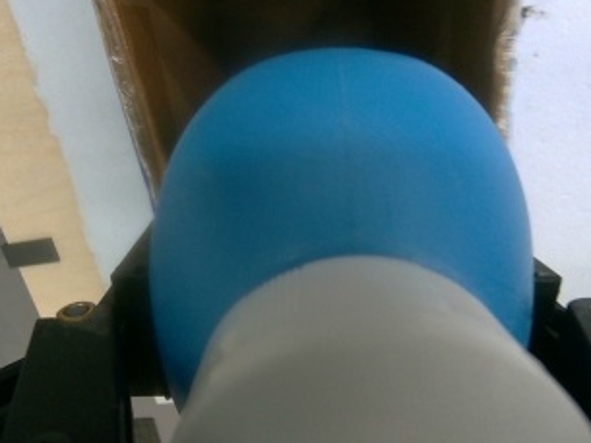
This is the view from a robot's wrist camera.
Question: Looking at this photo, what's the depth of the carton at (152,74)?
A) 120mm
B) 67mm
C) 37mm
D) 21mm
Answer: A

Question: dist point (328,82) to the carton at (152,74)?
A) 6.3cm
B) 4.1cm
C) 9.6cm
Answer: A

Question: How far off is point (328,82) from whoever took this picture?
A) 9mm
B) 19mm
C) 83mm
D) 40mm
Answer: C

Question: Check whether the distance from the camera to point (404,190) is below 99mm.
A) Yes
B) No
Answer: A

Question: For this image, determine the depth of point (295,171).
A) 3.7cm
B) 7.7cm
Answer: B

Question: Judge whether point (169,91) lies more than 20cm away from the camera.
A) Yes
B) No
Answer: B

